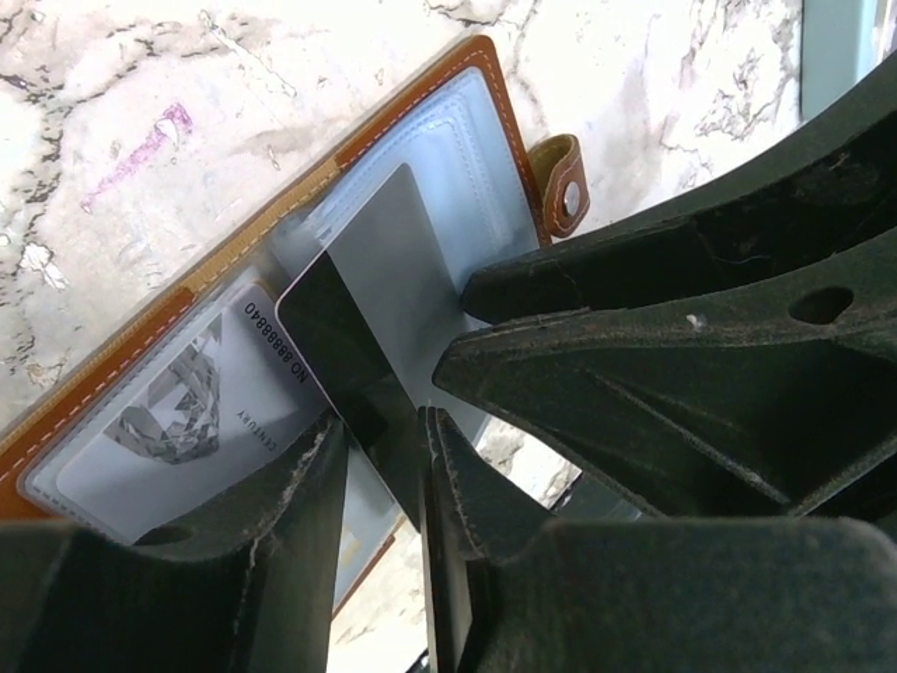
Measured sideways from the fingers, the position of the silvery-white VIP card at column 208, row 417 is 1.4 in left.
